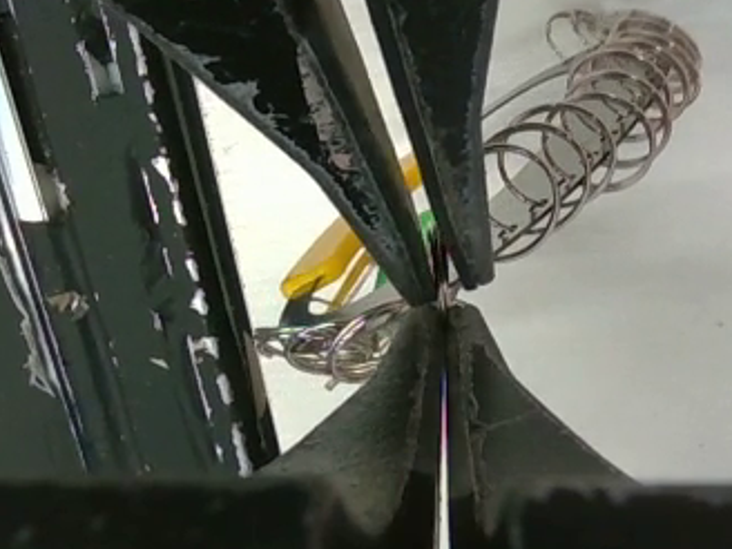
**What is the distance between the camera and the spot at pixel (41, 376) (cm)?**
Its depth is about 32.7 centimetres.

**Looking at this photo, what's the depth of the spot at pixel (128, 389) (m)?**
0.327 metres.

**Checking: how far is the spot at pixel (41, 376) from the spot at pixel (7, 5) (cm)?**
Around 12.9 centimetres.

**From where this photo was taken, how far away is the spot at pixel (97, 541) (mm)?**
Roughly 34 millimetres from the viewpoint.

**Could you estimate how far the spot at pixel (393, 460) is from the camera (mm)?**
The depth is 83 millimetres.

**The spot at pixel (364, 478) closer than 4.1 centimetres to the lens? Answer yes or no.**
no

